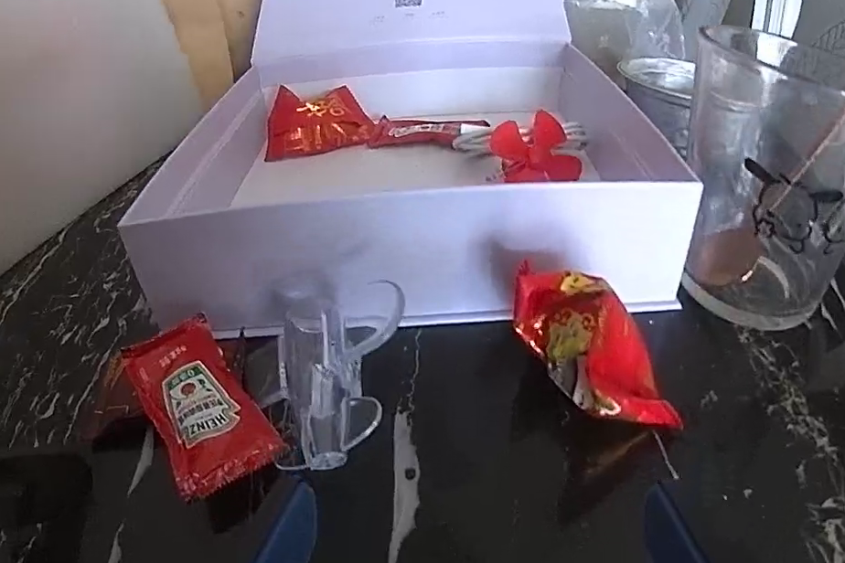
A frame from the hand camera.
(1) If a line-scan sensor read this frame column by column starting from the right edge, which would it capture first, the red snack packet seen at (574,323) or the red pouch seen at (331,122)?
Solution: The red snack packet
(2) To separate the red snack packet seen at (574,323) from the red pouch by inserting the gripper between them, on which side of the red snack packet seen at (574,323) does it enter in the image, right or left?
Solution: Left
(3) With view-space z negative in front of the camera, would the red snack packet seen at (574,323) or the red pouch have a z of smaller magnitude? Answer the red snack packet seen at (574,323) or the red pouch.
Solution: The red snack packet
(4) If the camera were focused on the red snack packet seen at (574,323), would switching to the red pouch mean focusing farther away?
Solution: Yes
